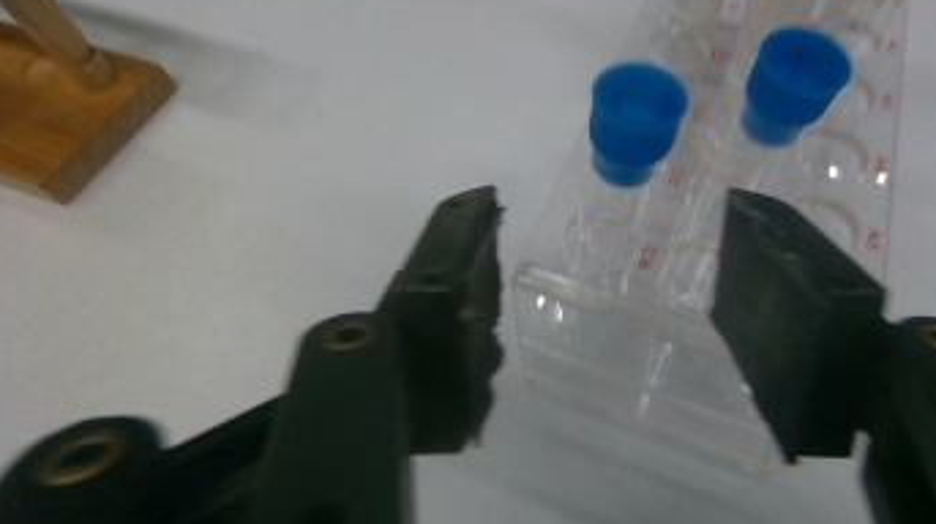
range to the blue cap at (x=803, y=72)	106 millimeters
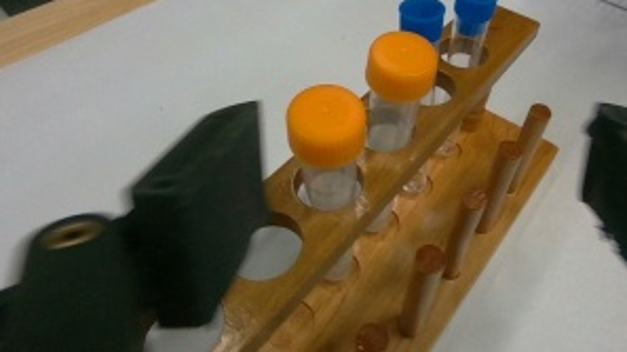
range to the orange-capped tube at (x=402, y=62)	134 millimeters
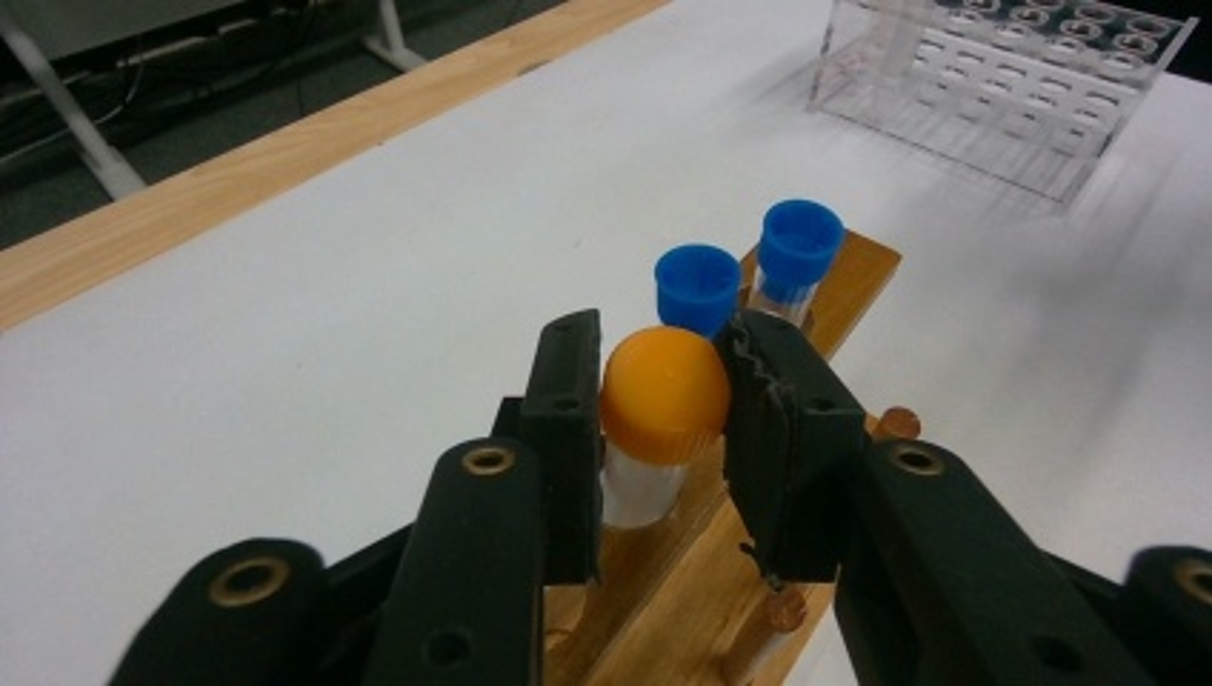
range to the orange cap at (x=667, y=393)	86 millimeters
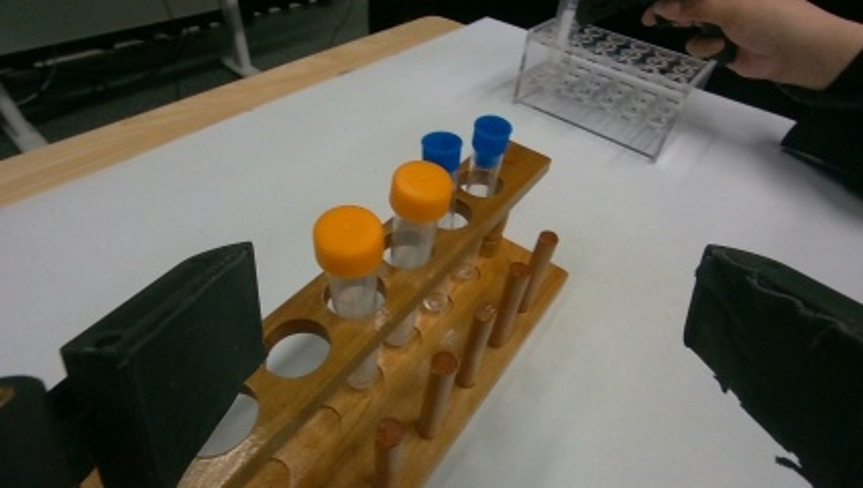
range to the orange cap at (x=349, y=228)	130 millimeters
